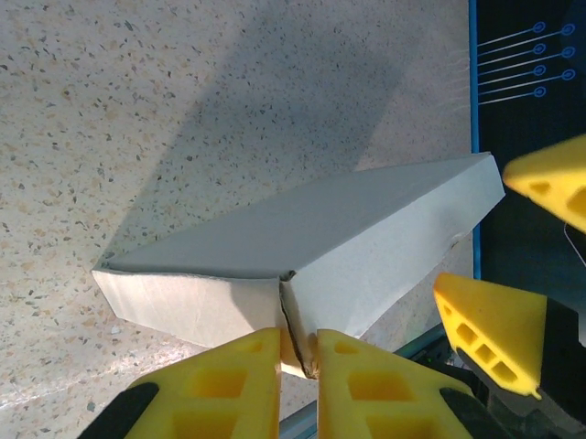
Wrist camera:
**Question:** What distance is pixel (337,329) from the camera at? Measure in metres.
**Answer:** From the lens, pixel (337,329) is about 0.098 meters away.

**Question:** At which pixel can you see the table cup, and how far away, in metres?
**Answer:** I'd need a view that shows the table cup, and this one doesn't.

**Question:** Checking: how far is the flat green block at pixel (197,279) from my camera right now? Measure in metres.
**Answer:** I can't spot any flat green block.

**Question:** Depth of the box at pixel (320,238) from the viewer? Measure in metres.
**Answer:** The box at pixel (320,238) has a depth from the camera of 0.111 meters.

